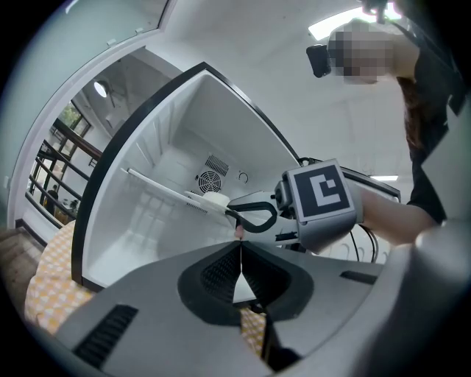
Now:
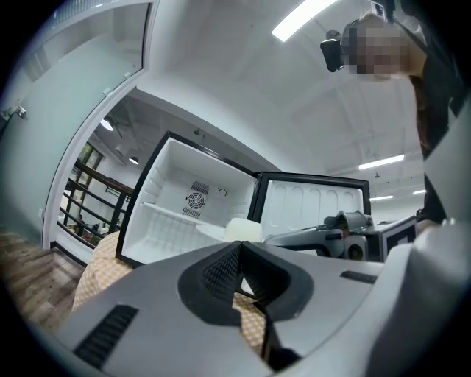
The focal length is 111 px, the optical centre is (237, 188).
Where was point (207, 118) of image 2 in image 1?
hidden
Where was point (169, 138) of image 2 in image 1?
[203, 72]
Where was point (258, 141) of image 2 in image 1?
hidden
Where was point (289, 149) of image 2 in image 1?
hidden
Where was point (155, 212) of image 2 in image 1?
[147, 191]
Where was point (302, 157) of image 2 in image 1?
hidden
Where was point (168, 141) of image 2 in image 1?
[200, 75]
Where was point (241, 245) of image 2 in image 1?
on the gripper
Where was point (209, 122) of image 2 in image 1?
hidden
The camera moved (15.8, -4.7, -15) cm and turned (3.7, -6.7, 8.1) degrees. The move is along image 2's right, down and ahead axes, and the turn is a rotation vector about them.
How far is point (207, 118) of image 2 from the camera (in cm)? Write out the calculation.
Match in image 1: hidden, so can't triangulate
Depth ≈ 139.2 cm
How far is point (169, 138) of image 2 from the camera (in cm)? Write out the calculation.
Match in image 1: (203, 72)
Lens distortion: too large to triangulate
Depth ≈ 33.9 cm
